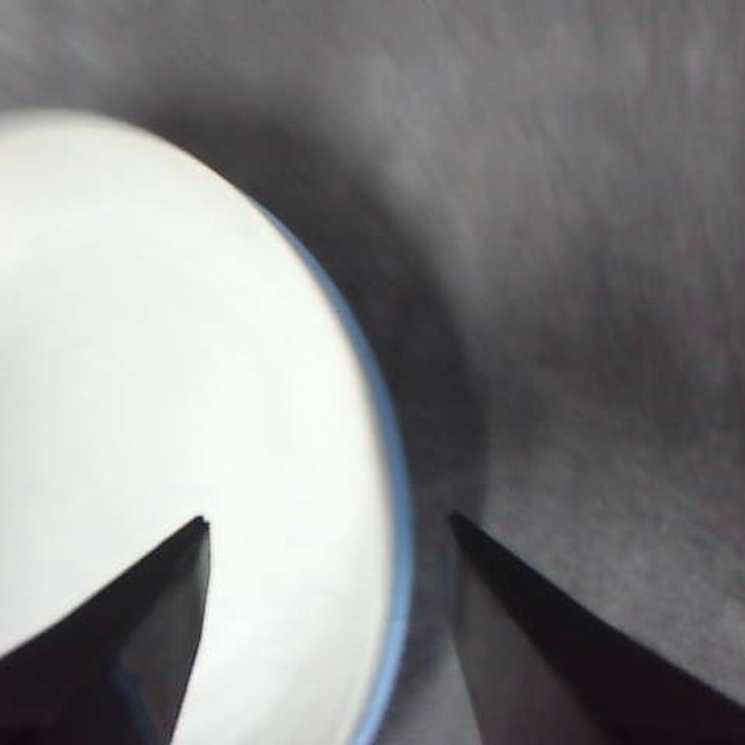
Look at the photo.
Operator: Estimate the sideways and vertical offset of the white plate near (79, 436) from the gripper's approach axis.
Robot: left 7.5 cm, then down 2.5 cm
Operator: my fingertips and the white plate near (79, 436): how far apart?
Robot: 12.0 cm
